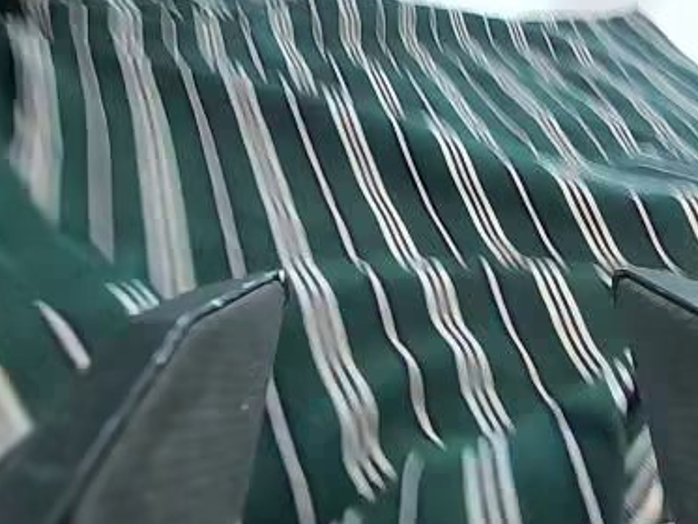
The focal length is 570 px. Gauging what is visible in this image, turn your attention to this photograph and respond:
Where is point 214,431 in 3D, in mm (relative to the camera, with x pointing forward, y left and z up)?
(78, 17, -22)

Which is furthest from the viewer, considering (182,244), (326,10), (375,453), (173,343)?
(326,10)

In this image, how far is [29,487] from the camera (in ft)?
0.191

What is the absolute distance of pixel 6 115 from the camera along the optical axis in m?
0.251

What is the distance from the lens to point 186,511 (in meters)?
0.071

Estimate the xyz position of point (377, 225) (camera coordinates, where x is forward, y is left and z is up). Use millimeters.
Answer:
(223, -11, 14)

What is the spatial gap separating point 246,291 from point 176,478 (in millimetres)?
29

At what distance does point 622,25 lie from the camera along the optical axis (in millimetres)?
409

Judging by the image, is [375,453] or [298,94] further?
[298,94]

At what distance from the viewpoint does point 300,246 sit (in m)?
0.213

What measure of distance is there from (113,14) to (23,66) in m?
0.065

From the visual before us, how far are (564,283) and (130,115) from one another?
7.69 inches

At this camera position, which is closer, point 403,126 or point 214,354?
point 214,354

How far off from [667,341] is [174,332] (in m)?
0.065

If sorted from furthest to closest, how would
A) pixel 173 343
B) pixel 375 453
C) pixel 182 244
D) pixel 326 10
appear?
1. pixel 326 10
2. pixel 182 244
3. pixel 375 453
4. pixel 173 343

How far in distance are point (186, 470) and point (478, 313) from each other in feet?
0.433

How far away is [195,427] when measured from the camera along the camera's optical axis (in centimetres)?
7.3

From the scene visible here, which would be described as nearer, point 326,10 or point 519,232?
point 519,232

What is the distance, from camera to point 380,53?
0.336 m

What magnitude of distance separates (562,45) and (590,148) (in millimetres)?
133

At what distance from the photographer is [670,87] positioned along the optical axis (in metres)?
0.342

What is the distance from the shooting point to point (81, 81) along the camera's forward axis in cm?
27.6

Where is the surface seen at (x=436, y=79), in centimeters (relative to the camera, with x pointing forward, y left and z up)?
(32.1, -5.0, 10.3)
